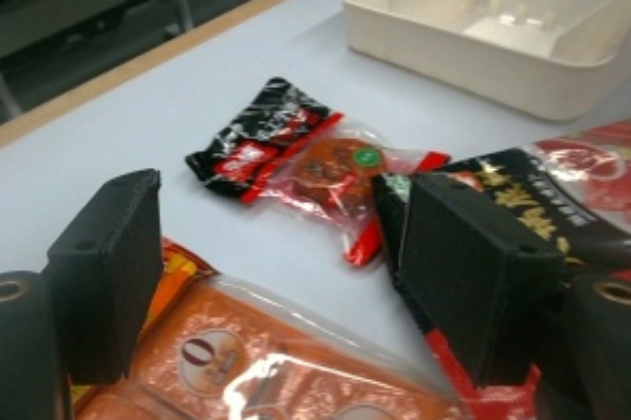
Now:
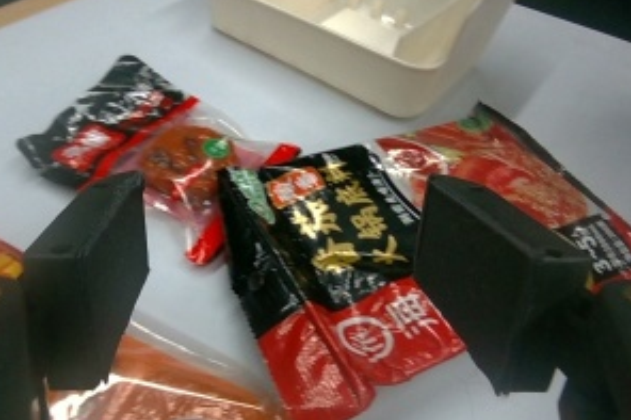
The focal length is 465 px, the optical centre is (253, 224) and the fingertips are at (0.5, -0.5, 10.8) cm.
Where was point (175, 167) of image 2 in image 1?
[329, 175]
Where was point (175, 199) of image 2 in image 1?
[331, 205]
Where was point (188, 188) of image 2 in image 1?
[343, 195]
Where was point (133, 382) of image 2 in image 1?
[309, 367]
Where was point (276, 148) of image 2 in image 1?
[424, 155]
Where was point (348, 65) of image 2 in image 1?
[494, 71]
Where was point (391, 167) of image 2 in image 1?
[555, 168]
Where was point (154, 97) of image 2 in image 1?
[301, 114]
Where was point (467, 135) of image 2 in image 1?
out of view
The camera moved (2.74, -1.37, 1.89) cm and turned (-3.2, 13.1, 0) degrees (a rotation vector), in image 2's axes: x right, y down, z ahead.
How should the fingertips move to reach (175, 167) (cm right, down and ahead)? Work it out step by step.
Match in image 1: (329, 175)
Lens distortion: small
With the camera's turn undone = (329, 175) rotated by (3.2, -13.1, 0) degrees = (222, 149)
Disparity in x = 222 - 175 = 47 px
Pixels from centre = 222 - 253 = -31 px
Depth = (focal length × move right - pixels from centre × move ahead) / disparity = (465 × 2.74 - (-31) × 1.89) / 47 = (1274.1 - (-58.59)) / 47 = 1332.69 / 47 = 28.4 cm
Right of the camera = (x - centre x) × depth / focal length = (175 - 253) × 28.4 / 465 = -4.8 cm
Down from the camera = (y - centre y) × depth / focal length = (167 - 224) × 28.4 / 465 = -3.5 cm
From the fingertips = (right, down, depth) - fingertips = (-4.8, -3.5, 28.4) - (0.5, -0.5, 10.8) = (-5.3, -3.0, 17.6) cm
Would the fingertips close on that exact spot? no
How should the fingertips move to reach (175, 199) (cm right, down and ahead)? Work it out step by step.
Match in image 1: (331, 205)
Lens distortion: small
With the camera's turn undone = (331, 205) rotated by (3.2, -13.1, 0) degrees = (224, 179)
Disparity in x = 224 - 175 = 49 px
Pixels from centre = 224 - 253 = -29 px
Depth = (focal length × move right - pixels from centre × move ahead) / disparity = (465 × 2.74 - (-29) × 1.89) / 49 = (1274.1 - (-54.81)) / 49 = 1328.91 / 49 = 27.1 cm
Right of the camera = (x - centre x) × depth / focal length = (175 - 253) × 27.1 / 465 = -4.5 cm
Down from the camera = (y - centre y) × depth / focal length = (199 - 224) × 27.1 / 465 = -1.5 cm
From the fingertips = (right, down, depth) - fingertips = (-4.5, -1.5, 27.1) - (0.5, -0.5, 10.8) = (-5.0, -1.0, 16.3) cm
Would the fingertips close on that exact spot? no
